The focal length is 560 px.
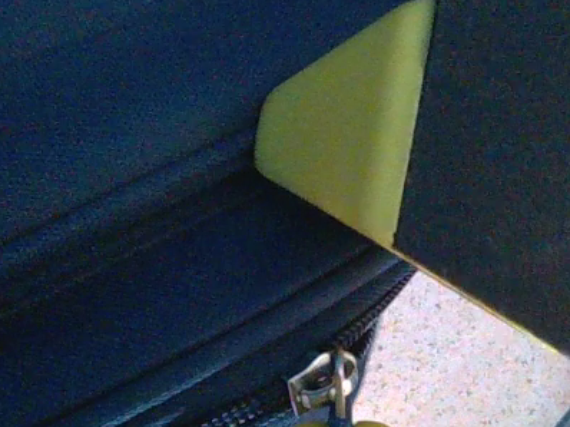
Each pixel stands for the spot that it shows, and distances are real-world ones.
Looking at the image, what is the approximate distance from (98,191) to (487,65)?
0.309 feet

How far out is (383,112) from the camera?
8.0 centimetres

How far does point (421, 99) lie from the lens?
3.17 inches

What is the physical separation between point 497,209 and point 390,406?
263mm

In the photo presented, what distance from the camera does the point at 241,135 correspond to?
14.2 cm

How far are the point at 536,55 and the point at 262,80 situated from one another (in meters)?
0.09

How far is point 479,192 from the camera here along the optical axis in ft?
0.24

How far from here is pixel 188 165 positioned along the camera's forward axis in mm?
139

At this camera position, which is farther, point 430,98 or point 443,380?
point 443,380

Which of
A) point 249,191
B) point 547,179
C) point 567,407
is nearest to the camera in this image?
point 547,179

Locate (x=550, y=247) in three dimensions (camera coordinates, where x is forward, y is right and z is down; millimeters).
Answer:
(66, 33, 4)

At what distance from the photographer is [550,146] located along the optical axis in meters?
0.07

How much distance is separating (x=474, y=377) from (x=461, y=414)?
0.083ft

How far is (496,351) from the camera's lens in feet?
1.18

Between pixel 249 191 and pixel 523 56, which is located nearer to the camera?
pixel 523 56

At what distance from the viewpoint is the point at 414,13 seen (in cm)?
8.0

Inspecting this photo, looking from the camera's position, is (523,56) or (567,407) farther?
(567,407)

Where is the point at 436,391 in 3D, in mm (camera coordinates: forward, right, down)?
(328, 92, 109)

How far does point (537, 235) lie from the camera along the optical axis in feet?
0.22

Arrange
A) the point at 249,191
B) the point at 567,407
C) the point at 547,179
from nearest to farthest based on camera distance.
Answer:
the point at 547,179 < the point at 249,191 < the point at 567,407

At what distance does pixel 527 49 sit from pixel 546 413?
400 mm

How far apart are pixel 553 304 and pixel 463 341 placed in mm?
295

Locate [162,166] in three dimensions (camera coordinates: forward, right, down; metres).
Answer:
(0.138, -0.029, -0.011)
